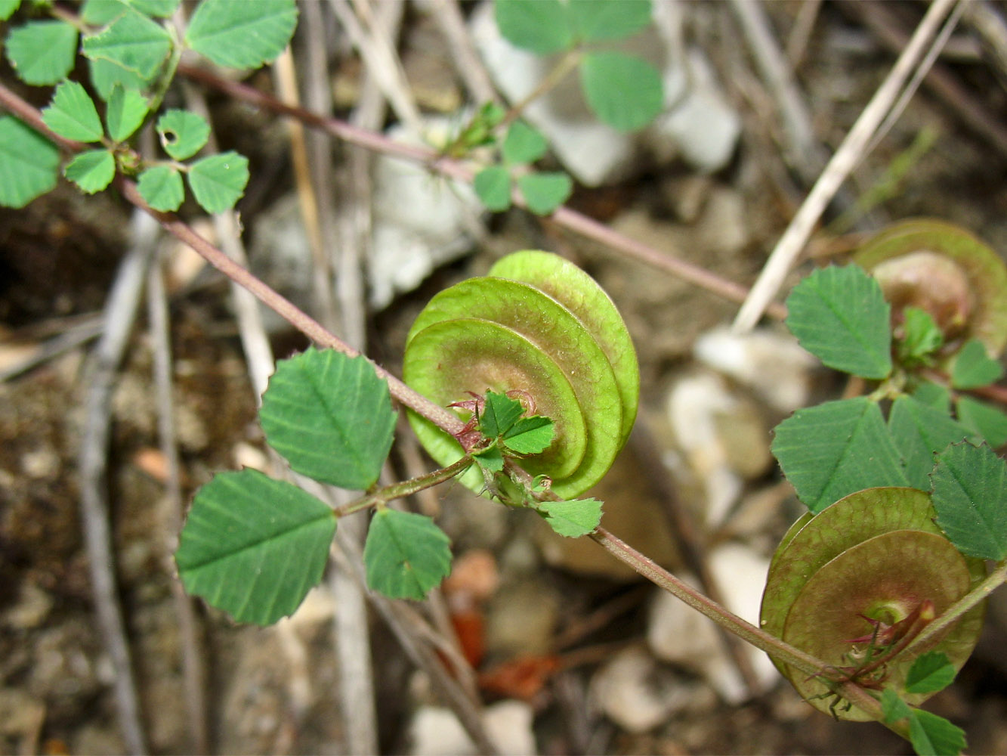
range to the green trifoliate leaf at pixel x=254, y=546 (m): 0.05
distance camera to the reddish plant stem at pixel x=465, y=175 (m): 0.08
